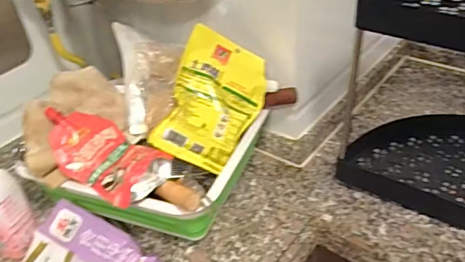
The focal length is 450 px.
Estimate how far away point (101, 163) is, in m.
0.629
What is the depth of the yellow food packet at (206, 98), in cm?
70.7
